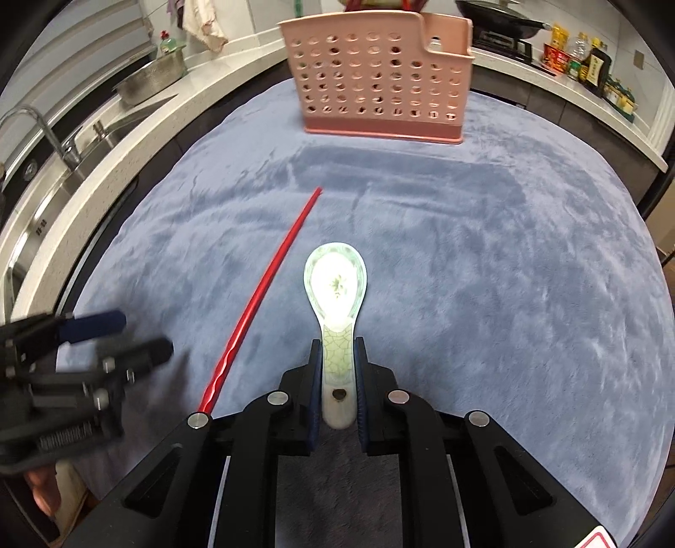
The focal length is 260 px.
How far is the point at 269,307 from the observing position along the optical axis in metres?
0.162

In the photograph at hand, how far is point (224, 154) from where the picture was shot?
27.0 centimetres

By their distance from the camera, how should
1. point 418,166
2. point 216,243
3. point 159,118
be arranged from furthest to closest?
point 159,118, point 418,166, point 216,243

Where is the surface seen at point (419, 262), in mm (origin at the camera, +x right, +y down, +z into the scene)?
(52, -13, 164)

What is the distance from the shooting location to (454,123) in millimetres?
217

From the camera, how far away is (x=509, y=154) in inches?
8.53

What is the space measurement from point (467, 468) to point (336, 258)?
131mm

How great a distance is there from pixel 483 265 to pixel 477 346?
0.056 metres

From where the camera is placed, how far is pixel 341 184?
21.1 centimetres

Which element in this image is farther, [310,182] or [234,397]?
[310,182]

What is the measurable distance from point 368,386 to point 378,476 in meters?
0.068

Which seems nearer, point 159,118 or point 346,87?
point 346,87

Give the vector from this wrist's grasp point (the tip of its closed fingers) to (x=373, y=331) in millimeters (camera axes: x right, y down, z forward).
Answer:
(18, -9, 18)

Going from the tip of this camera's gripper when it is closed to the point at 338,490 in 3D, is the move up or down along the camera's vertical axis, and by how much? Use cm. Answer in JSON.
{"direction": "down", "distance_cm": 7.2}

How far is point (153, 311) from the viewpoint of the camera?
16.9 cm

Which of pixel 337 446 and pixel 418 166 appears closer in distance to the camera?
pixel 337 446

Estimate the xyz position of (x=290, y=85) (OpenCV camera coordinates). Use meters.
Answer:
(-0.095, -0.385, 0.396)

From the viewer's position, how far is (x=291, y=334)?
15.2cm

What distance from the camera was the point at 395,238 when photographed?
0.574 ft

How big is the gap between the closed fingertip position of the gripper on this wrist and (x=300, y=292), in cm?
5.3

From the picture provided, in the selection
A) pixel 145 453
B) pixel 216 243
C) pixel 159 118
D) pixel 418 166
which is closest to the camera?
pixel 145 453

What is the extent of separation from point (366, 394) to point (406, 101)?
0.257 meters

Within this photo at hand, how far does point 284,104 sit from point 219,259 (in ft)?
0.959

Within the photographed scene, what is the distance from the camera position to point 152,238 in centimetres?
20.8

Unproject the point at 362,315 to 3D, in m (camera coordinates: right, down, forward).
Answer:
(0.014, 0.019, 0.153)

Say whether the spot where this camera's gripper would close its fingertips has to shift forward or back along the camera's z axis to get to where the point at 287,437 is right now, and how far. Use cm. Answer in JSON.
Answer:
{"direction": "back", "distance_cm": 6.4}

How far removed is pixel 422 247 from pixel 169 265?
0.660ft
